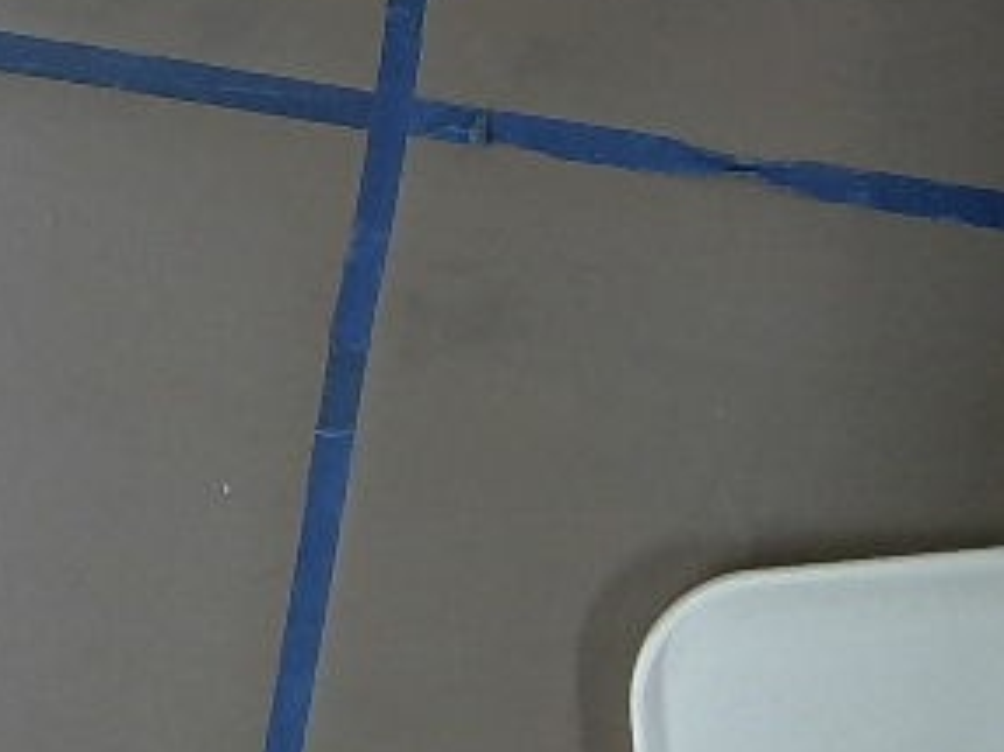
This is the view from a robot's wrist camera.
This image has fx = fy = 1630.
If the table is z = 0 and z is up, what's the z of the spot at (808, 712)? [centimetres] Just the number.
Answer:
0.0
